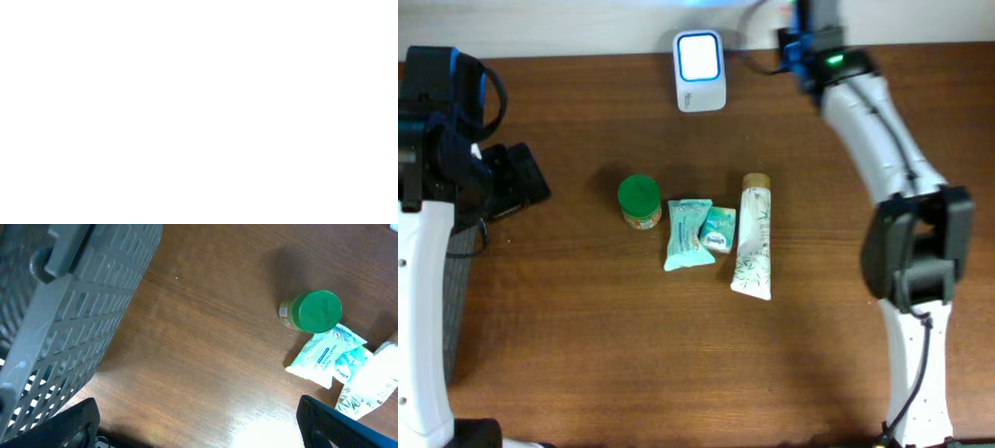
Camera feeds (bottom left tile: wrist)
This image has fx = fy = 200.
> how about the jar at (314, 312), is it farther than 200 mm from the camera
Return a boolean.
true
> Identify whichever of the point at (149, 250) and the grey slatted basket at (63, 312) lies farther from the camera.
point at (149, 250)
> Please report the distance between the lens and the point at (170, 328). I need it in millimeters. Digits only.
393
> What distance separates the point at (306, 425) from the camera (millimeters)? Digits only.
87
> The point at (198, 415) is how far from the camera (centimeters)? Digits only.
41.5
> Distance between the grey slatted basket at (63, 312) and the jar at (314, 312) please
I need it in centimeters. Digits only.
31.9
